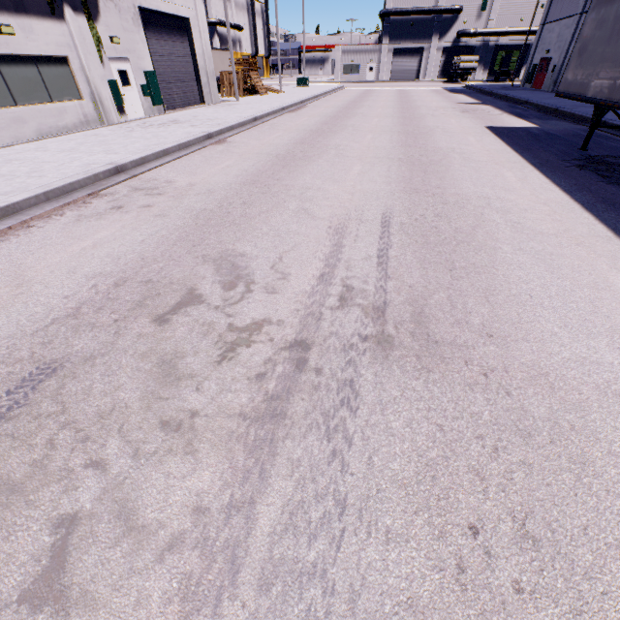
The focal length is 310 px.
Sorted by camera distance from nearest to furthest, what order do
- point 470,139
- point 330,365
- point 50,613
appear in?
point 50,613 → point 330,365 → point 470,139

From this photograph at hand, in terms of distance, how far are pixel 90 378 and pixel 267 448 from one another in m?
1.78

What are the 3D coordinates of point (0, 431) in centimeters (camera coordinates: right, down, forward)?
(-236, 93, 236)

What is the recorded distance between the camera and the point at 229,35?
2077 centimetres

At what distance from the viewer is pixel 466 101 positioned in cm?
2369

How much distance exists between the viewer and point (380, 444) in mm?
2242

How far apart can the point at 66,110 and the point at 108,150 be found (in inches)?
242

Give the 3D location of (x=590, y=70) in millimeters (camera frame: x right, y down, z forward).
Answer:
(8679, -7420, 9594)

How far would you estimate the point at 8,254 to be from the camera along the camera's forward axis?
4.68 metres

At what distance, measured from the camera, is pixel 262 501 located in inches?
77.0

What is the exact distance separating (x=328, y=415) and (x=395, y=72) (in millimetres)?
69333

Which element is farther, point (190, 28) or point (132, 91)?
point (190, 28)

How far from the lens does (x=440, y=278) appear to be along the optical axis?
13.1 feet

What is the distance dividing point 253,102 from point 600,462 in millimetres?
26638

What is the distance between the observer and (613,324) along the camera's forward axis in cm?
324

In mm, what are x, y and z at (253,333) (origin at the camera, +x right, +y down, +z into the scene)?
(-585, 245, 3197)

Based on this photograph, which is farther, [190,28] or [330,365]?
[190,28]

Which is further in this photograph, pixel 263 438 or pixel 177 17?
pixel 177 17

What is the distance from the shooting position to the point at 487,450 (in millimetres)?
2191

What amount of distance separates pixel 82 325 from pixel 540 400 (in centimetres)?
442

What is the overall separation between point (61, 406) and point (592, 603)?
12.0ft

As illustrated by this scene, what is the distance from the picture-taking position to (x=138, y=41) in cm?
1583

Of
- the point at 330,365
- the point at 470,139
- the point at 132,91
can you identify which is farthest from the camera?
the point at 132,91
